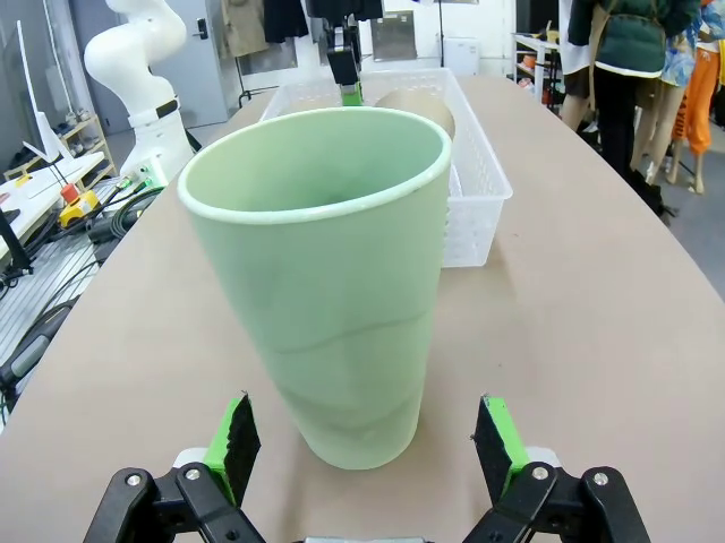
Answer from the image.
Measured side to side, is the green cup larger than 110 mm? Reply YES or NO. NO
